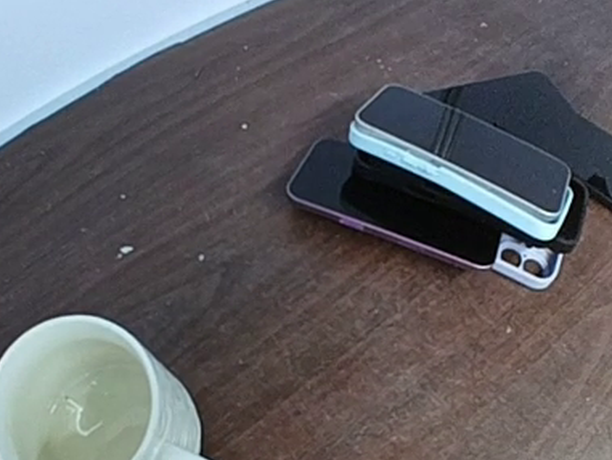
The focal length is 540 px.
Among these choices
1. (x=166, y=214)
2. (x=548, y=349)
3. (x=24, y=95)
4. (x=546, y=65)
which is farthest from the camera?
(x=546, y=65)

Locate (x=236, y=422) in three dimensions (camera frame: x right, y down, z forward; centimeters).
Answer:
(-3.9, 11.2, 30.0)

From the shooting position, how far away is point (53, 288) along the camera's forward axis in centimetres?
34.6

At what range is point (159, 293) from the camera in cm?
34.5

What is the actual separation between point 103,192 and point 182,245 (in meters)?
0.083

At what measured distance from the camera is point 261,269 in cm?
35.6

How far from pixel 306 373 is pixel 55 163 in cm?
26.6

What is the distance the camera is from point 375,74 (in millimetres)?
464

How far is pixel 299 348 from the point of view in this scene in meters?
0.327

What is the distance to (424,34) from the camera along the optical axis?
50.0 centimetres

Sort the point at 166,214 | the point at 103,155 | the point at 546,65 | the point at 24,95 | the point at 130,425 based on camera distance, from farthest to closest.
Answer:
the point at 546,65 > the point at 24,95 > the point at 103,155 > the point at 166,214 > the point at 130,425

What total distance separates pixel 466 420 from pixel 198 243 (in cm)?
21.1

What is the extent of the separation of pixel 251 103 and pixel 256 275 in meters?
0.162

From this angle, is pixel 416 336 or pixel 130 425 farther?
pixel 416 336

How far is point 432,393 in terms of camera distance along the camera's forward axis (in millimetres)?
312

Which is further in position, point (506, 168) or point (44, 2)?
point (44, 2)

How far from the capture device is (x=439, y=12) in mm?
524

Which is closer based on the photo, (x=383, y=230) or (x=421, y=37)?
(x=383, y=230)

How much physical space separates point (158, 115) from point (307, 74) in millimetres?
134

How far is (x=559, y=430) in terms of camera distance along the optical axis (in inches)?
11.73

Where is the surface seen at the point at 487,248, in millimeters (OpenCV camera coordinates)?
(119, 10, 342)

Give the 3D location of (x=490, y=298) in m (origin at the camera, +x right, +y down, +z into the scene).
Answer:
(0.124, 0.044, 0.347)

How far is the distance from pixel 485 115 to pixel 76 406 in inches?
14.81
